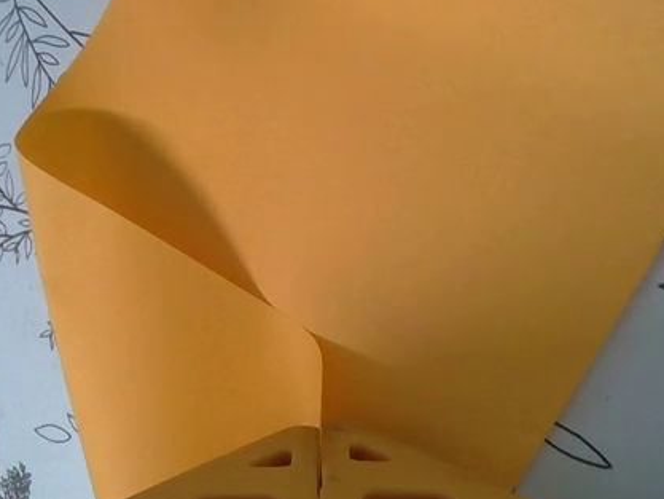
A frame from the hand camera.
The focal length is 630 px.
the sheet at (475, 118) distance from lens	3 inches
viewer distance to the spot at pixel (602, 223)	3 inches
deeper of the spot at pixel (523, 278) and the spot at pixel (148, 313)	the spot at pixel (148, 313)
spatial distance the spot at pixel (144, 128) to the spot at pixel (602, 223)	3 inches
distance between the sheet at (475, 118) and the spot at pixel (523, 278)	1 inch
